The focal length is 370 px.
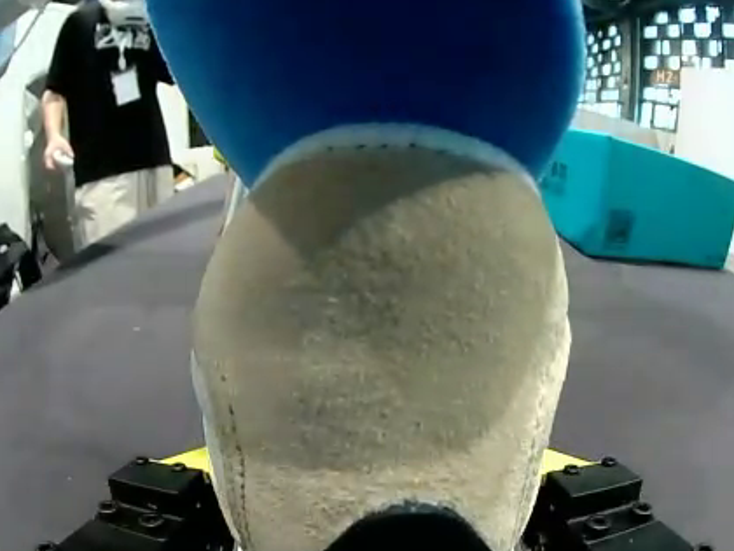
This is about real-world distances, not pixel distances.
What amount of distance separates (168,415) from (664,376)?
29.6 cm

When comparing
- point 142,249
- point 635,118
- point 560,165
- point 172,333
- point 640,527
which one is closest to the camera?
point 640,527

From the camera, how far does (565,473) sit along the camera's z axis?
0.069 meters

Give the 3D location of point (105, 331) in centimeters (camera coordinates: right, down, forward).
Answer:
(-19.4, 3.7, 22.1)

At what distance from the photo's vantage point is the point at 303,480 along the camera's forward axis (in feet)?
0.176

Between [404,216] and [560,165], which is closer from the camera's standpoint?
[404,216]

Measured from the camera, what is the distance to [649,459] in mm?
122

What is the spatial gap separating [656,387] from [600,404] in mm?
53

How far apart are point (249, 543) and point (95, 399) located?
16.6cm

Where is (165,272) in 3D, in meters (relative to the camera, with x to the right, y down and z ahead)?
(-0.193, -0.007, 0.316)

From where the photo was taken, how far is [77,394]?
0.523 feet

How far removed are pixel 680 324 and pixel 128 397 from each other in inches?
16.22

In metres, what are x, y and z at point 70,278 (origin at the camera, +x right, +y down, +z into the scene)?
(-0.326, -0.005, 0.309)

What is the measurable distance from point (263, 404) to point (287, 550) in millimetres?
30

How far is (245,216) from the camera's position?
57mm

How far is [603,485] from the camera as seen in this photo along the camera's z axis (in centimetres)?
6.0

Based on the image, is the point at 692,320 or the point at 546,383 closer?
the point at 546,383

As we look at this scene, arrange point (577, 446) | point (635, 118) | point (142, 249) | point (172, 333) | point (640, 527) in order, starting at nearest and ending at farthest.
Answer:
point (640, 527)
point (577, 446)
point (172, 333)
point (142, 249)
point (635, 118)

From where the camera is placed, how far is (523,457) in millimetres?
57

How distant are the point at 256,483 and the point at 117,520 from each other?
0.037 metres

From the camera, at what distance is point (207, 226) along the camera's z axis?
0.446 m

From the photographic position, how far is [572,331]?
0.754ft
